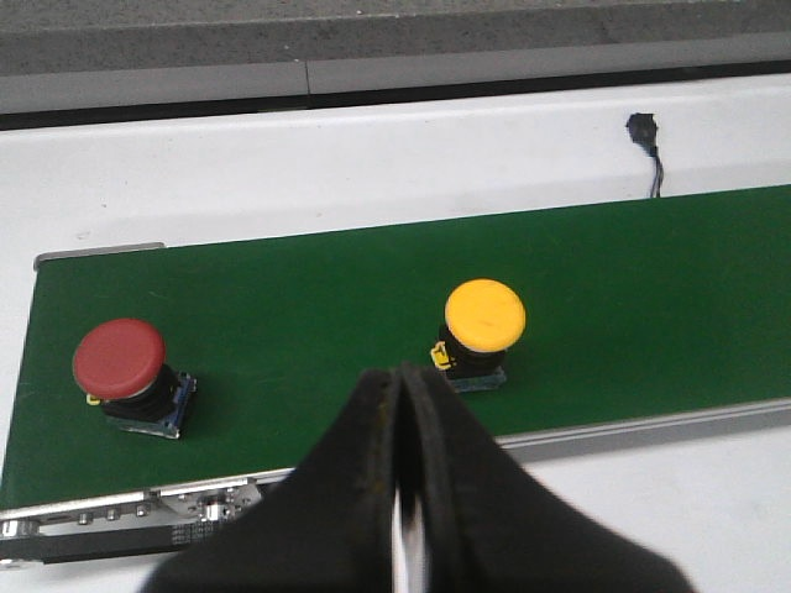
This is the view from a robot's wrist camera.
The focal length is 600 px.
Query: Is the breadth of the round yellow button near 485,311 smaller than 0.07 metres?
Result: yep
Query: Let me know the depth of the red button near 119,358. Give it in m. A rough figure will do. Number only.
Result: 0.28
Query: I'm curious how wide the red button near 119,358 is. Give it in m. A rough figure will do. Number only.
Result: 0.04
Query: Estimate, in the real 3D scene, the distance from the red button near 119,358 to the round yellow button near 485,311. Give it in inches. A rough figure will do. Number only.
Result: 7
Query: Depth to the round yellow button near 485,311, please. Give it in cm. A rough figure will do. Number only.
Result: 31
